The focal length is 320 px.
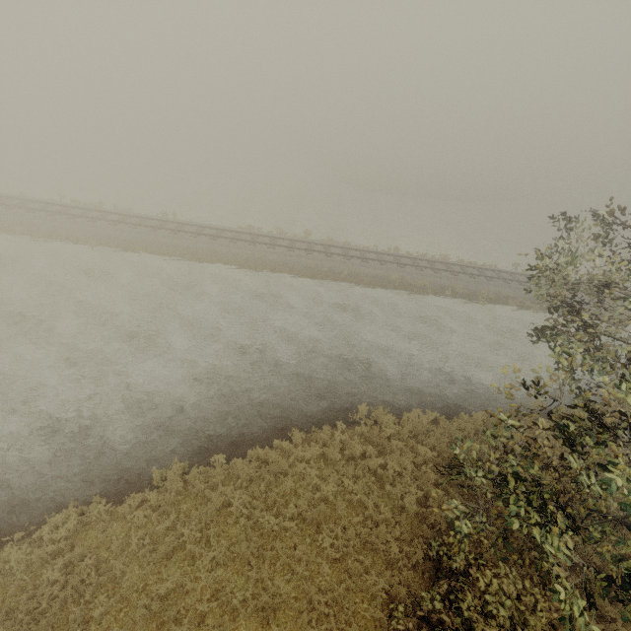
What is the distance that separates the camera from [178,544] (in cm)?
808

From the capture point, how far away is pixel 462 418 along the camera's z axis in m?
13.0

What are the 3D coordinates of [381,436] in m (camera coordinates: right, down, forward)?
(2.34, 4.30, 11.24)

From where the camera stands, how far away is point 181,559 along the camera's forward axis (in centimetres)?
793

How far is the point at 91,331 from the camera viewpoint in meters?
14.6

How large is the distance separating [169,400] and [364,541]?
8.18 m

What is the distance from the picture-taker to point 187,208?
30688 millimetres

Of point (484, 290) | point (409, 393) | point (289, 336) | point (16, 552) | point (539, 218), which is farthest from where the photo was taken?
point (539, 218)

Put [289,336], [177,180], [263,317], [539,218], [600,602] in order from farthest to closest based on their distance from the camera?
[539,218] → [177,180] → [263,317] → [289,336] → [600,602]

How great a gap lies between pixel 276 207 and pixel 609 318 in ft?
104

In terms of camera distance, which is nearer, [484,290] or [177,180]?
[484,290]

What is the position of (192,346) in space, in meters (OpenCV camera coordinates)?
(-5.70, 1.44, 14.66)

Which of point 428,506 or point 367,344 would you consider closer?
point 428,506

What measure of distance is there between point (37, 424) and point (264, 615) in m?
9.32

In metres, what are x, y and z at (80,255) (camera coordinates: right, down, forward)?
(-15.07, -3.82, 20.22)

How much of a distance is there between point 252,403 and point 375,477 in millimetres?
5178

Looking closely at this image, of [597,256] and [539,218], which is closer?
[597,256]

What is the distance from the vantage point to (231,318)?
1684cm

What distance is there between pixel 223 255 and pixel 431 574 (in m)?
19.8

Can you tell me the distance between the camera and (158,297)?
57.8ft

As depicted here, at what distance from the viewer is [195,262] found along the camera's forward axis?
21500mm
